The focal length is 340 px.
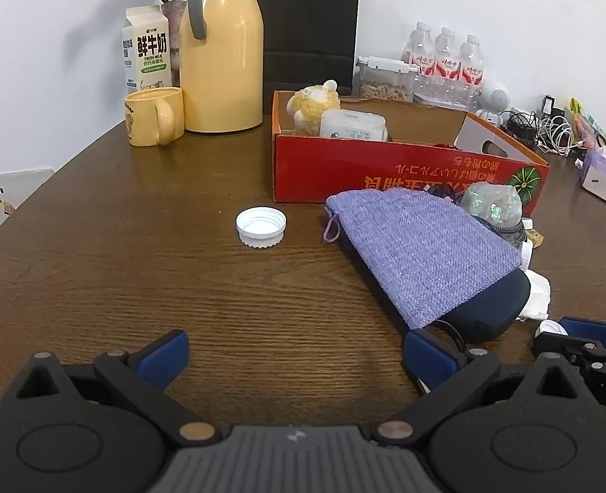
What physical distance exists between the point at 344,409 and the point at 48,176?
104.8cm

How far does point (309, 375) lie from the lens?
18.5 cm

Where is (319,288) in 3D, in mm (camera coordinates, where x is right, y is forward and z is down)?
(12, 243, 30)

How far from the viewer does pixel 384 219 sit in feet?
0.856

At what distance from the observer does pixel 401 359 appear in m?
0.195

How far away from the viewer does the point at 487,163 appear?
31.8 centimetres

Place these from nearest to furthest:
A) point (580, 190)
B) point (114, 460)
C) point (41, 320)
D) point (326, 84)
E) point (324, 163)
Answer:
point (114, 460), point (41, 320), point (324, 163), point (326, 84), point (580, 190)

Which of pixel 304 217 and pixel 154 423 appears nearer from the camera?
pixel 154 423

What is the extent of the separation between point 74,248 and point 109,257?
4.7 centimetres

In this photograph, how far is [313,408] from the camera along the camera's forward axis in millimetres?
167

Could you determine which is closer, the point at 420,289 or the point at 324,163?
the point at 420,289

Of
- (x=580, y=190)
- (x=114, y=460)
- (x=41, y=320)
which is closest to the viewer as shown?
(x=114, y=460)

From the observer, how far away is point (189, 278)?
0.795 ft

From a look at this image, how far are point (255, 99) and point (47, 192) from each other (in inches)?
13.88

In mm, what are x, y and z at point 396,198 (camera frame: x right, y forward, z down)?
(80, 281, -41)

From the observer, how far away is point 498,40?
617mm

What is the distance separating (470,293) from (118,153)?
49.4 cm

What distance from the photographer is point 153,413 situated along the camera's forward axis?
0.208 feet

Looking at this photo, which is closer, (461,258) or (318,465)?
(318,465)

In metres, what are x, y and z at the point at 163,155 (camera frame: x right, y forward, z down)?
(-0.196, 0.436, -0.129)

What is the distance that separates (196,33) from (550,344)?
1.777ft

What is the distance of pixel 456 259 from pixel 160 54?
59.2 cm

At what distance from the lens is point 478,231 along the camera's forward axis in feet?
0.750
